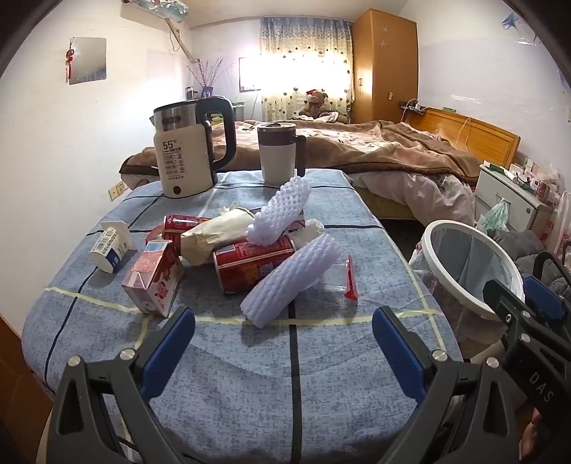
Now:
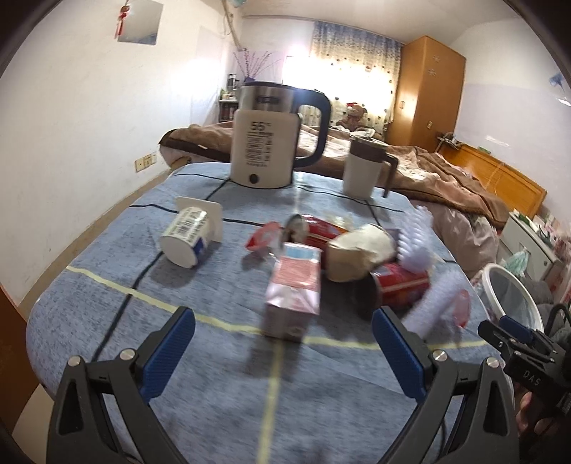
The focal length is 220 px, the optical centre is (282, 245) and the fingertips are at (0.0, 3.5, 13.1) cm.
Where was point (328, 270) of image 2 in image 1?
[184, 257]
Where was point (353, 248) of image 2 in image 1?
[191, 234]
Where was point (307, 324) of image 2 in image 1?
[161, 301]
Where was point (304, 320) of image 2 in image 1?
[146, 295]
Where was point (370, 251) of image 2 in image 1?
[208, 234]
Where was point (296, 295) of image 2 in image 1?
[139, 277]
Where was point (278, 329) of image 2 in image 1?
[140, 305]
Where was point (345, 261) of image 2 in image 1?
[190, 247]
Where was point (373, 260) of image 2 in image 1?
[213, 241]
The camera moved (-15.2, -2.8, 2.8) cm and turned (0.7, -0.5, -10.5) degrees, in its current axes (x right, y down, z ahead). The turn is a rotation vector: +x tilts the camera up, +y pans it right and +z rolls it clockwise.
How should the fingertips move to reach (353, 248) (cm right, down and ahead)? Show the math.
In image 1: (191, 234)
Lens distortion: small
With the camera's turn undone = (191, 234) rotated by (-0.7, 0.5, 10.5) degrees = (197, 221)
Parallax in x = 197 - 353 = -156 px
Pixels from centre = 197 - 282 = -85 px
Depth = (focal length * move right - pixels from centre * move ahead) / parallax = (220 * (-15.2) - (-85) * 2.8) / (-156) = (-3344 - (-238)) / (-156) = -3106 / (-156) = 19.9 cm
Right of the camera ~ 6.7 cm
Down from the camera ~ 0.3 cm
Offset = (right, down, depth) - fingertips = (6.7, 0.3, 19.9) - (0.0, 3.5, 13.1) = (6.7, -3.2, 6.8) cm
Would closing now pinch that exact spot? no
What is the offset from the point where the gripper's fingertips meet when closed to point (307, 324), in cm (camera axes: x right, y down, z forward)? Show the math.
In image 1: (161, 301)
Lens distortion: too large to triangulate
Depth ~ 15.3 cm
Right of the camera ~ 1.8 cm
Down from the camera ~ 5.8 cm
Offset = (right, down, depth) - fingertips = (1.8, 5.8, 15.3) - (0.0, 3.5, 13.1) = (1.8, 2.3, 2.2) cm
Would closing now pinch that exact spot? no
